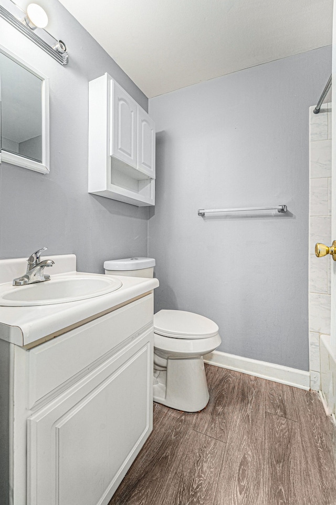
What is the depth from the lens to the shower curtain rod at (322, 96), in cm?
132.6
